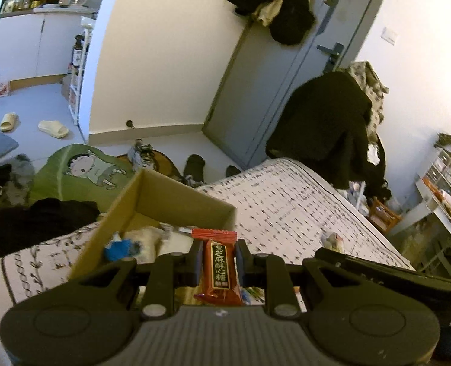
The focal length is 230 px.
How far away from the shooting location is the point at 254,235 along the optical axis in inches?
16.54

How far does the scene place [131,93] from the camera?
1.099 meters

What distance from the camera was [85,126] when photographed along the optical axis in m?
1.073

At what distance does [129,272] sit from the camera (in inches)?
3.13

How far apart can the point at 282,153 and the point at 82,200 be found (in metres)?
0.830

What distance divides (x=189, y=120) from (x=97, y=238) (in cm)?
146.5

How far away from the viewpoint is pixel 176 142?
1472 millimetres

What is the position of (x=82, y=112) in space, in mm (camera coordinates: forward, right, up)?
(1077, -831, 419)

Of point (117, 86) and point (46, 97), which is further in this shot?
point (46, 97)

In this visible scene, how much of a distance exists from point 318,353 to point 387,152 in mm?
1170

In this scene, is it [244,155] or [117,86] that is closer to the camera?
[117,86]

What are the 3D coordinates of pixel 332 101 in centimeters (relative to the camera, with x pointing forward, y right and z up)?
(64.7, 35.3, 27.0)

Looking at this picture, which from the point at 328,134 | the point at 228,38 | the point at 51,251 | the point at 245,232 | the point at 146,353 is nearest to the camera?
the point at 146,353

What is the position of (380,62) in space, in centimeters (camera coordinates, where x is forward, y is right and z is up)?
(81.4, 78.8, 62.3)

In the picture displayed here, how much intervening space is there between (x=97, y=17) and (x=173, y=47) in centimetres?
48.3

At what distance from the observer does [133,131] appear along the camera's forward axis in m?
1.262

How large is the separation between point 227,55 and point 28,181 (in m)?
1.410

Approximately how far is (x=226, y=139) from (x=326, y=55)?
909 mm

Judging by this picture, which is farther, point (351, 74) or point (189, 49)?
point (189, 49)

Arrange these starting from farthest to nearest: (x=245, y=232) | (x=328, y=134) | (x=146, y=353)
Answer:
(x=328, y=134) > (x=245, y=232) > (x=146, y=353)

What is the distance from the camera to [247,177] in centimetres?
55.6

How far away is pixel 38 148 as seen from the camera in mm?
895

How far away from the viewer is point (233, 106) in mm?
1511
